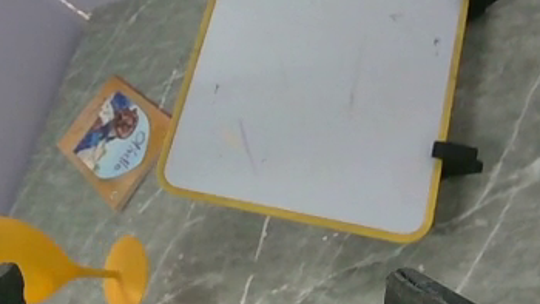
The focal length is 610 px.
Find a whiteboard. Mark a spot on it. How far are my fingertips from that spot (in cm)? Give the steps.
Where the fingertips would meet: at (214, 271), depth ~ 14.9 cm
Whiteboard: at (310, 118), depth ~ 47.5 cm
Ahead = object depth - fingertip depth = 47.5 - 14.9 = 32.6 cm
Right of the fingertips ~ 6.8 cm
Down from the fingertips ~ -8.3 cm
Straight-line distance = sqrt(ahead**2 + right**2 + down**2) = sqrt(32.6**2 + 6.8**2 + (-8.3)**2) = 34.3 cm
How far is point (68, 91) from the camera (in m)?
0.94
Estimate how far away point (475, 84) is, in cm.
48.5
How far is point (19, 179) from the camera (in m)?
0.96
